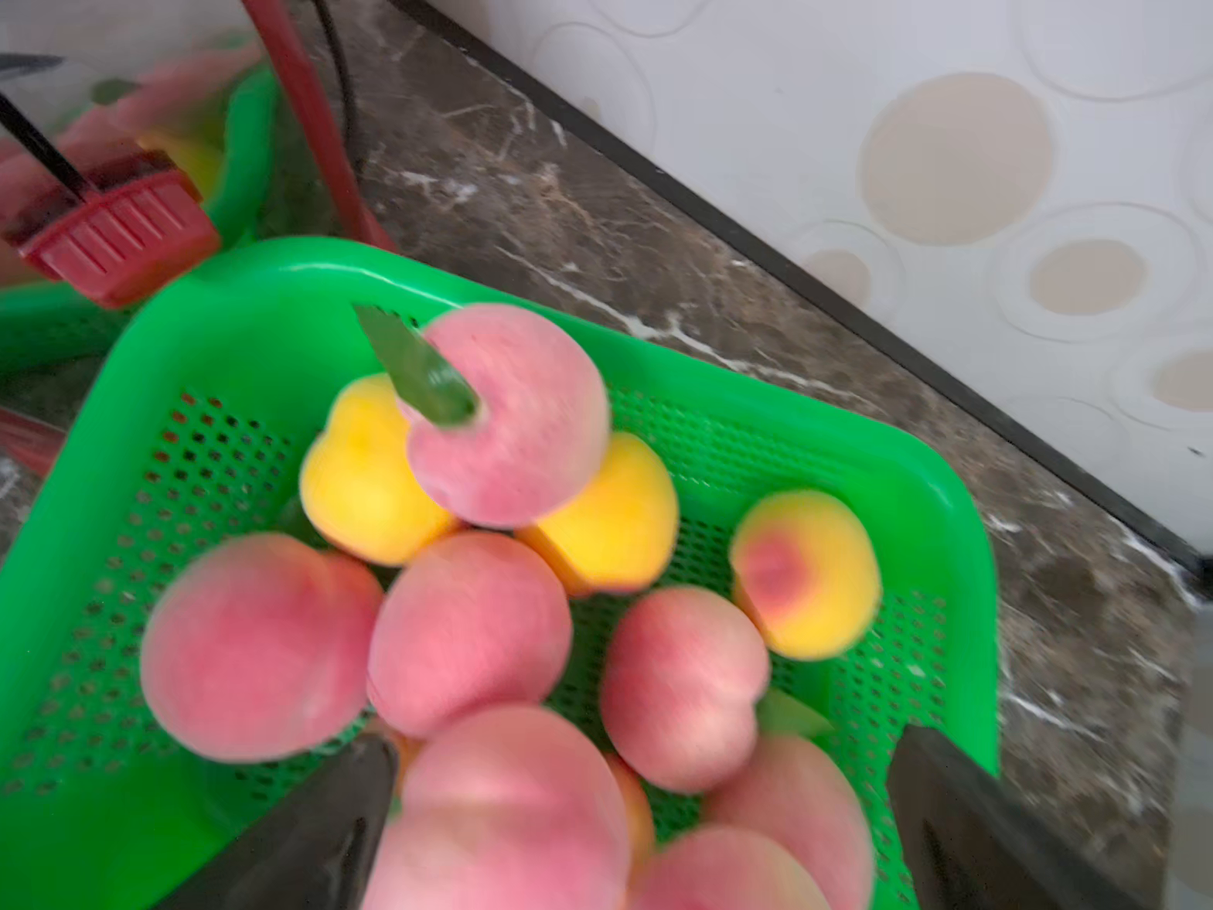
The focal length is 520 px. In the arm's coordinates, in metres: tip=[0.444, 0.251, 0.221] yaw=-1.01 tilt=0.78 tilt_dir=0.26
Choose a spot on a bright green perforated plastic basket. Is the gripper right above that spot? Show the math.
Bright green perforated plastic basket: at (267, 282)
Spot straight below the gripper: (565, 680)
Error right in the picture: about -0.122 m
Error up in the picture: about 0.137 m
Picture right, in the arm's axes = (cos(yaw), sin(yaw)) = (cos(-1.01), sin(-1.01)) = (0.532, -0.847)
Picture up, in the arm's axes = (-sin(yaw), cos(yaw)) = (0.847, 0.532)
Move = error right * picture right + error up * picture up = -0.122 * (0.532, -0.847) + 0.137 * (0.847, 0.532) = (0.051, 0.176) m
Goal = tip + move = (0.444, 0.251) + (0.051, 0.176) = (0.495, 0.427) m
Length of the move = sqrt(0.051^2 + 0.176^2) = 0.183 m
Lined up (within 0.02 m)? 0.183 >= 0.02, so no
